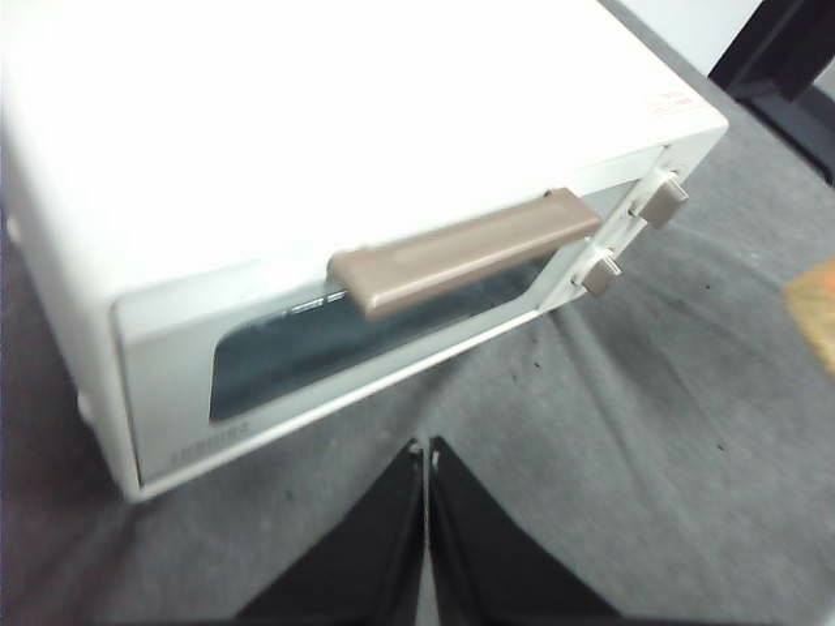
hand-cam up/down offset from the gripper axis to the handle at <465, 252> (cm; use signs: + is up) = +1.1
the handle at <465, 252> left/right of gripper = right
